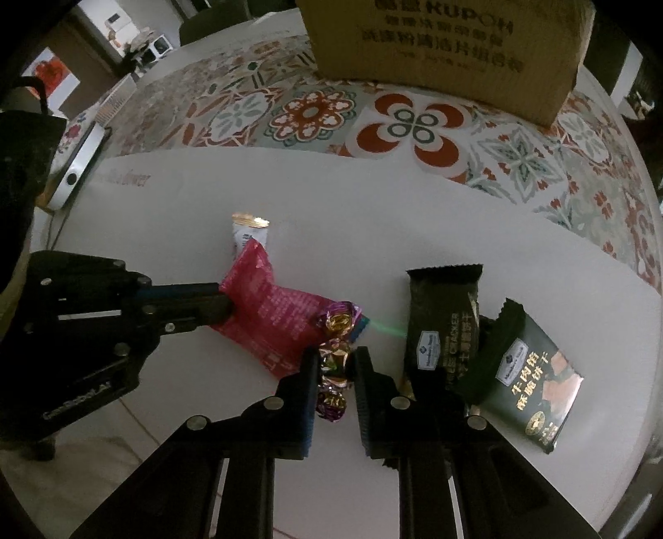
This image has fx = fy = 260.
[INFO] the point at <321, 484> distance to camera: 11.7 centimetres
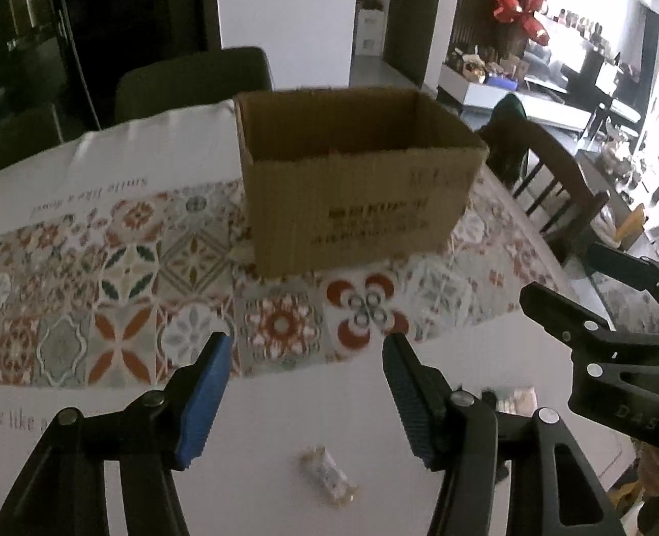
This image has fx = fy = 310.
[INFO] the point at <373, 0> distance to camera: 258.2 centimetres
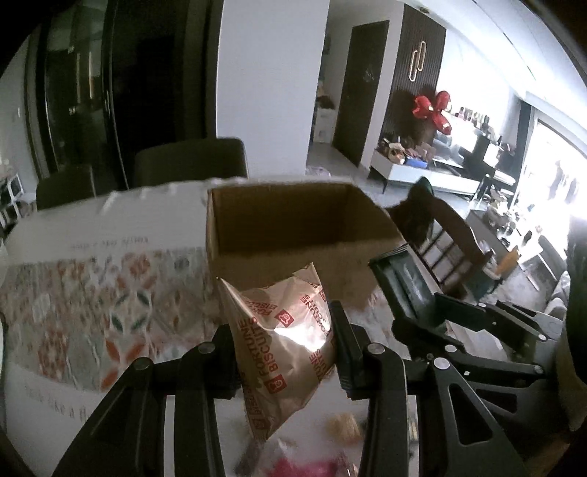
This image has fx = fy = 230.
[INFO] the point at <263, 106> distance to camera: 114.0 centimetres
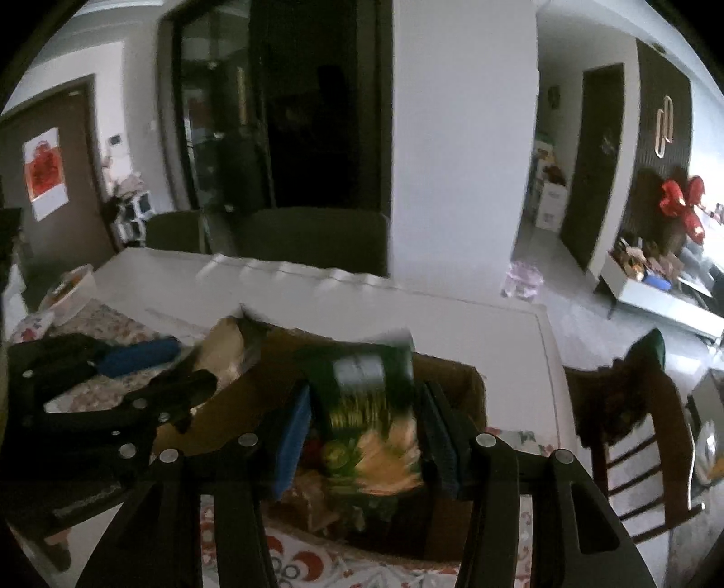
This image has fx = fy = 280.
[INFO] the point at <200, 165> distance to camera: 146.3 centimetres
